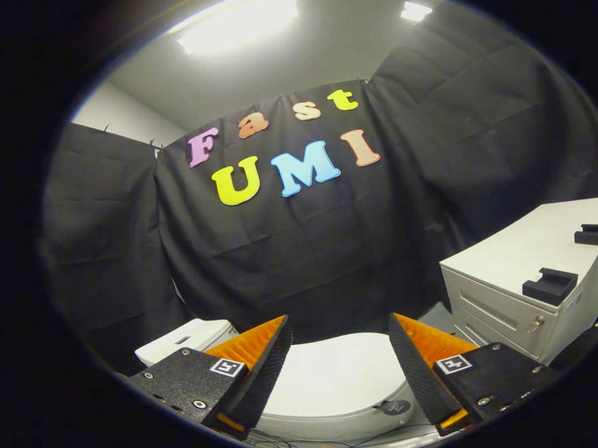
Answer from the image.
Operator: In this picture, how far from the camera is the closed toilet lid @ (337, 380), in metres? No need to be exact.
Robot: It's about 0.33m away.
Operator: Along the viewing direction, how far away is pixel (211, 172), in metres? No need to be exact.
Robot: Maybe 1.19m.
Operator: Pixel (379, 341) is how far from the camera, in metres? No need to be exact.
Robot: Somewhere near 0.41m.
Operator: Which is the more distant of pixel (237, 365) and pixel (420, 267)?
Robot: I'd go with pixel (420, 267).
Operator: Would pixel (319, 107) be more than 2m from the camera in this shot? True or false?
Robot: False.
